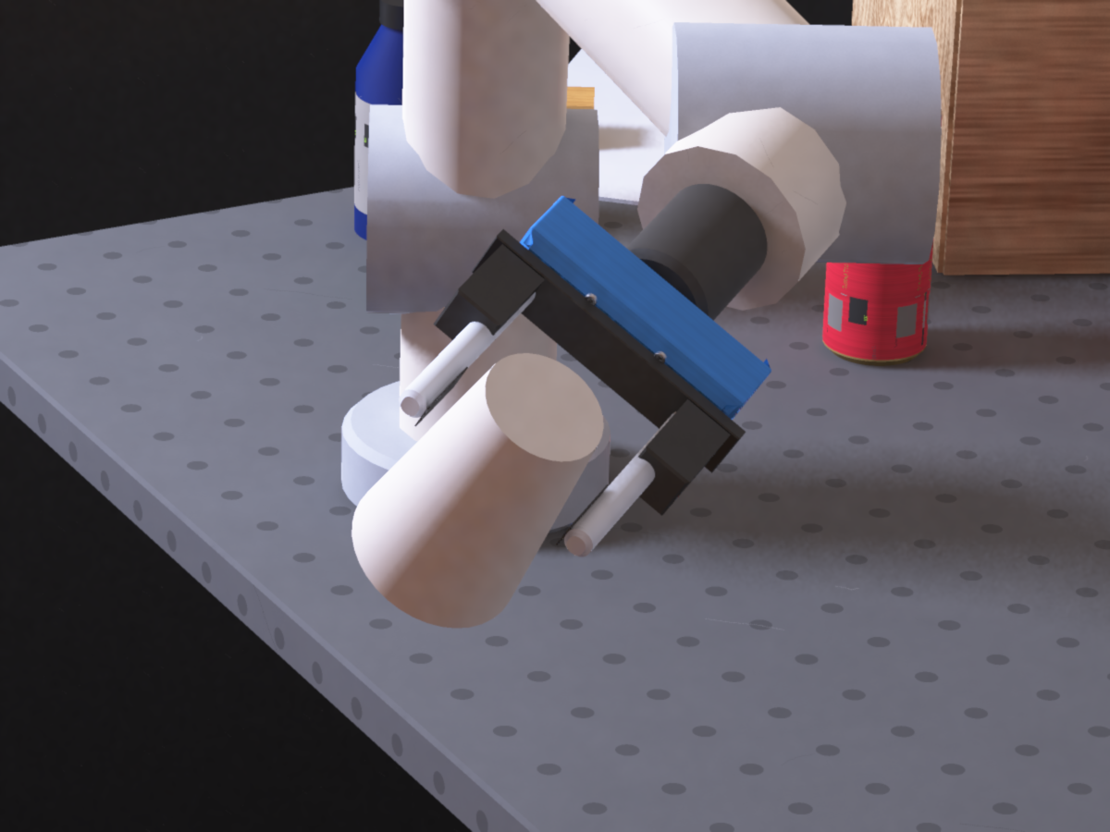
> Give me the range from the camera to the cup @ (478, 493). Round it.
Roughly 1.6 m.
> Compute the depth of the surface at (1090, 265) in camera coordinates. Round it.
About 2.3 m.
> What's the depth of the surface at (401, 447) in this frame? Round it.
It's 2.0 m away.
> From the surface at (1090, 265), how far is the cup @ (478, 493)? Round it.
Roughly 0.8 m.
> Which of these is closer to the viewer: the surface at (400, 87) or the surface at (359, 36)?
the surface at (400, 87)
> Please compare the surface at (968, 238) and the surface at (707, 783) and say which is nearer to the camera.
Closer: the surface at (707, 783)
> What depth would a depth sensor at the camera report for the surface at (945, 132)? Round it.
2.3 m or so.
